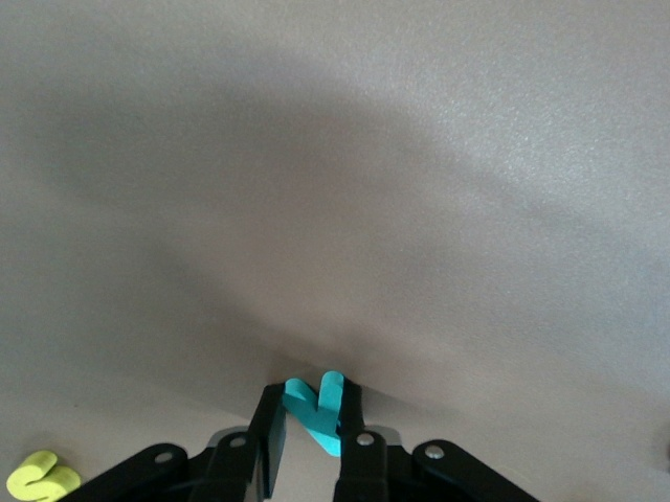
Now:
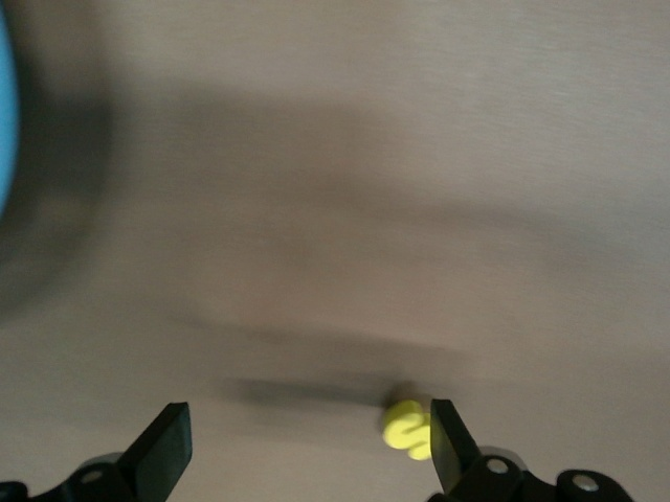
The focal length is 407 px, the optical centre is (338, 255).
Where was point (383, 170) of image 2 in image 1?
[6, 227]
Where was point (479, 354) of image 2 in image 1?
[111, 417]
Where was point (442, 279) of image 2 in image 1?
[69, 339]
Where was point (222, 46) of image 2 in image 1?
out of view
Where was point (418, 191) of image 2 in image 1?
[40, 253]
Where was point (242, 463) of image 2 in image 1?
out of view
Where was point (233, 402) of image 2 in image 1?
out of view
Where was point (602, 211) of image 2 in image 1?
[216, 309]
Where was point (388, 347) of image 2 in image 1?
[20, 393]
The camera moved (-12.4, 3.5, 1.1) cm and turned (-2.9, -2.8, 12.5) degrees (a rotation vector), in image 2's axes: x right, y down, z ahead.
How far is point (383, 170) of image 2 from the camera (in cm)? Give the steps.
Same point in image 1: (6, 227)
Lens distortion: small
Corrected for the turn = (6, 227) rotated by (2.9, 2.8, -12.5) degrees = (37, 276)
Shift in x = 37 - 383 = -346 px
Pixels from centre = 37 - 338 = -301 px
Depth = (focal length × move right - pixels from centre × move ahead) / shift = (407 × (-12.4) - (-301) × 1.1) / (-346) = (-5046.8 - (-331.1)) / (-346) = -4715.7 / (-346) = 13.6 cm
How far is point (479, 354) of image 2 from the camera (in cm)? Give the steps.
Same point in image 1: (111, 417)
Lens distortion: small
Corrected for the turn = (111, 417) rotated by (2.9, 2.8, -12.5) degrees = (177, 431)
Shift in x = 177 - 479 = -302 px
Pixels from centre = 177 - 338 = -161 px
Depth = (focal length × move right - pixels from centre × move ahead) / shift = (407 × (-12.4) - (-161) × 1.1) / (-302) = (-5046.8 - (-177.1)) / (-302) = -4869.7 / (-302) = 16.1 cm
